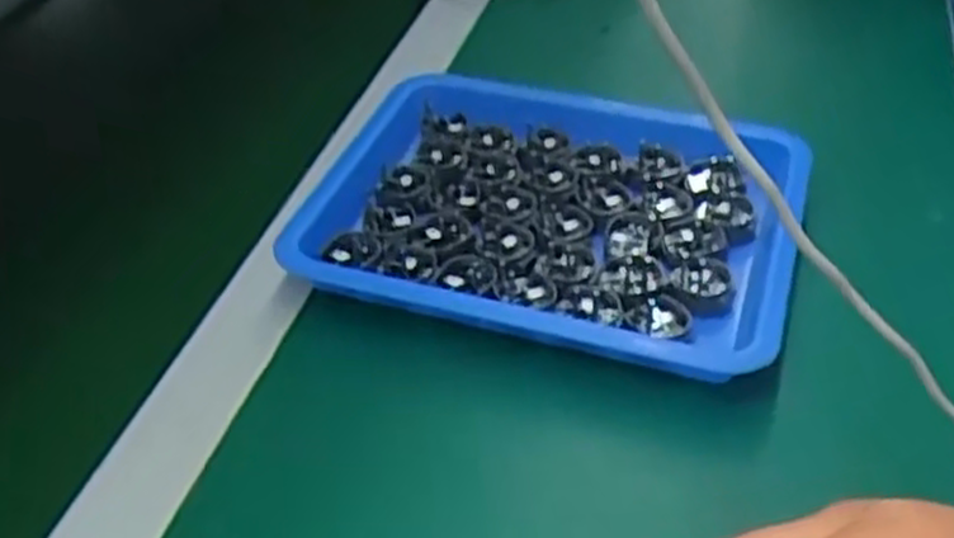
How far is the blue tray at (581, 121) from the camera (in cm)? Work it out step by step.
Endpoints: (282, 229), (786, 328)
True span: about 23.8 cm
Apparent span = sqrt((786 - 282)^2 + (328 - 229)^2) = 514 px
Focal length: about 1000 px
Depth = focal length * true span / apparent span = 1000 * 23.8 / 514 = 46.3 cm
